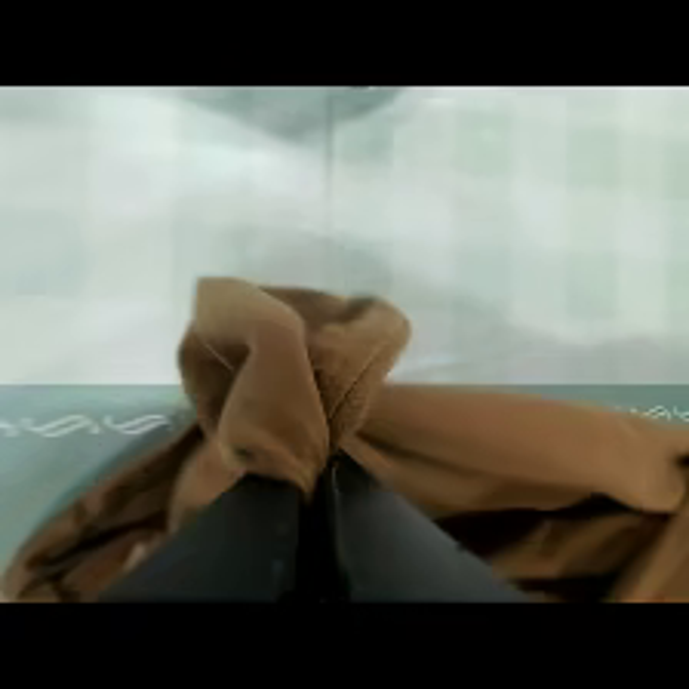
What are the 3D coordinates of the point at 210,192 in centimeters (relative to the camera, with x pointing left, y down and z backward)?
(5.5, -8.1, -36.5)

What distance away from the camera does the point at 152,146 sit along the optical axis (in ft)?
1.169

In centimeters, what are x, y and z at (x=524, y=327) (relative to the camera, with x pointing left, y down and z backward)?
(-11.8, -1.7, -42.9)

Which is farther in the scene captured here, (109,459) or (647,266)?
(647,266)

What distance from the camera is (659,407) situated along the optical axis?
18.27 inches

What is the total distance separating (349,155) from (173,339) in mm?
137

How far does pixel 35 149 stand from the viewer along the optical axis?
33.7 cm

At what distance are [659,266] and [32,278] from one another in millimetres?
371

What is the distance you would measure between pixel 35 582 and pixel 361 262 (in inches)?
8.67

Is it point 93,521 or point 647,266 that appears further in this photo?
point 647,266

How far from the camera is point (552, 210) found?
44.0 centimetres

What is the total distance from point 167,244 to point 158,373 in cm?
6.2

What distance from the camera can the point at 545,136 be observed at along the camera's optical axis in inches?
17.37

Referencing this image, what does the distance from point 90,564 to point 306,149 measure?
0.753 ft

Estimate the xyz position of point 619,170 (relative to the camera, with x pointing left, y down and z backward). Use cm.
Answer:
(-18.6, -11.6, -46.0)

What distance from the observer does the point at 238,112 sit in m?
0.373

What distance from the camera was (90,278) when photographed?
1.121ft

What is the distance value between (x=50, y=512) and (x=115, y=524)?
29 millimetres

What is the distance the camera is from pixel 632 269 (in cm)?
46.0

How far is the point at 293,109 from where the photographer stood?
384 mm
